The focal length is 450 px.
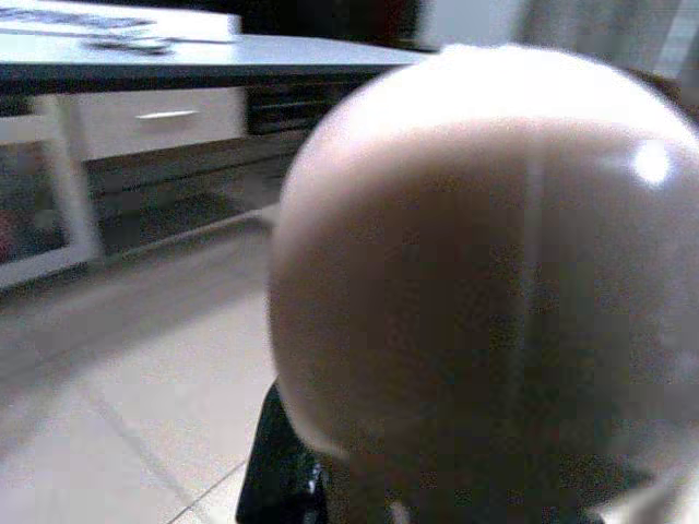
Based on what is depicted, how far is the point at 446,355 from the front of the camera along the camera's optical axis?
64 mm

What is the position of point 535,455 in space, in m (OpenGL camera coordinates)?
(0.028, -0.029, -0.066)

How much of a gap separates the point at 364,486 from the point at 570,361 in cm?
4.4

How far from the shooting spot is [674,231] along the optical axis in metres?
0.062

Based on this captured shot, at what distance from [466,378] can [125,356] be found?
3.369ft

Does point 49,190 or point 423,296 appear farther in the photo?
point 49,190

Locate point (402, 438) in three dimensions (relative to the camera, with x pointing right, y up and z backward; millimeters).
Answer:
(8, -29, -71)

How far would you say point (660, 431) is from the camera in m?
0.069

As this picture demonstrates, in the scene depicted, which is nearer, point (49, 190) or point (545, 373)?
point (545, 373)

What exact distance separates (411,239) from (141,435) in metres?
0.888

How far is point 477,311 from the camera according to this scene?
62mm

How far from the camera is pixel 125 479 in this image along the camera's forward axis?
72.5cm

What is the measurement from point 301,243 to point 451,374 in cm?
3.1

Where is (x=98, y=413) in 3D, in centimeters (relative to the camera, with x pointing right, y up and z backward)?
(-47.6, -28.5, -82.0)

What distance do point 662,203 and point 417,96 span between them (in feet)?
0.131

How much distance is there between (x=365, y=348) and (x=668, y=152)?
0.055m

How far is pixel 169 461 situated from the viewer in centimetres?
75.8

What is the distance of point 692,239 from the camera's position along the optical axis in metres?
0.063

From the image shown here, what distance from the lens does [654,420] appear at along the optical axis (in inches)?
2.66

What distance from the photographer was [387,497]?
0.259 ft
